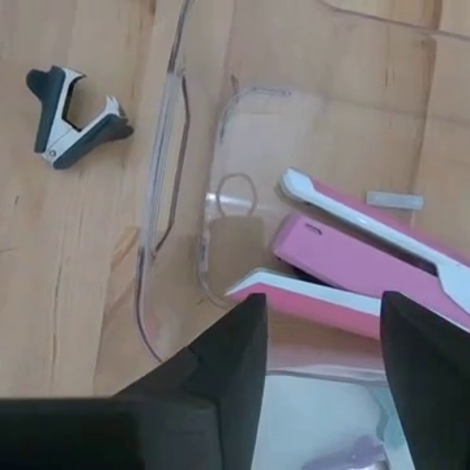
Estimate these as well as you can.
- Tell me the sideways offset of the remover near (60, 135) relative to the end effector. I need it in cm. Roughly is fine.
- 14 cm to the left.
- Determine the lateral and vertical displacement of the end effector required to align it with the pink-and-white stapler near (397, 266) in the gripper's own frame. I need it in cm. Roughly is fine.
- 5 cm to the right, then 5 cm down.
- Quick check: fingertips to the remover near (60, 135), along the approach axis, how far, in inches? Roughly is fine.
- About 6 in.
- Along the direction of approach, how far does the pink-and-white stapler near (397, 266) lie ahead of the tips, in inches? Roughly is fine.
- About 5 in.
